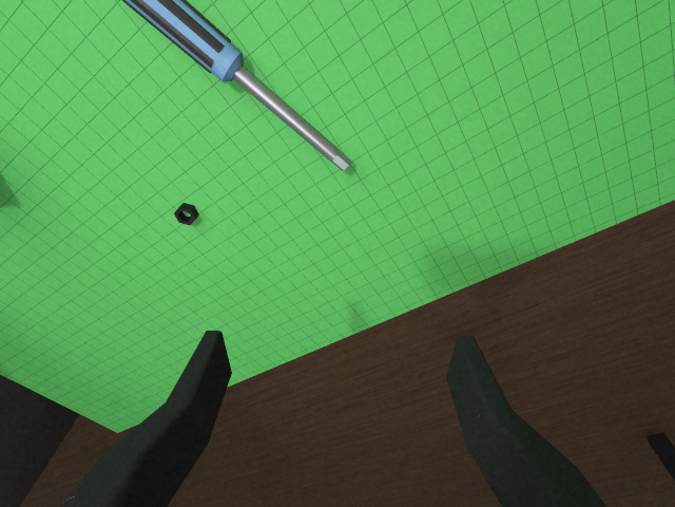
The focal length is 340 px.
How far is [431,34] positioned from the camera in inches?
6.85

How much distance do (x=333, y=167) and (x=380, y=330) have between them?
120.6cm

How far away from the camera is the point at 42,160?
0.714 feet

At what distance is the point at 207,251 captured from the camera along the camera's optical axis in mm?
258

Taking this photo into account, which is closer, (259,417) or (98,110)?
(98,110)

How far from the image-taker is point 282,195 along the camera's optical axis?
0.752ft

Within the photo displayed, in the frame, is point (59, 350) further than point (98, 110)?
Yes

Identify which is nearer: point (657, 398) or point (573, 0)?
point (573, 0)

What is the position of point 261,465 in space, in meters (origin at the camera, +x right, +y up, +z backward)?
(-0.471, -1.302, -2.091)

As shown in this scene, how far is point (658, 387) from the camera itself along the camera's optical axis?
1540mm

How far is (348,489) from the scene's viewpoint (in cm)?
228.1

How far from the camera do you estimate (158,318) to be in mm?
302

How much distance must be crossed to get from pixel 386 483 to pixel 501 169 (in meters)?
2.53

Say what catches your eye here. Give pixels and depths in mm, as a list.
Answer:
- nut [182, 217]: 236 mm
- screwdriver [226, 63]: 168 mm

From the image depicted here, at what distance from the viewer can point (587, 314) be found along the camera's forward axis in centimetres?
128.0

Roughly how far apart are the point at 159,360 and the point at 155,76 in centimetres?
26.4

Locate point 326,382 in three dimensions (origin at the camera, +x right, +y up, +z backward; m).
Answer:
(-0.051, -0.598, -1.572)

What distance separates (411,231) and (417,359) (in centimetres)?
133.5
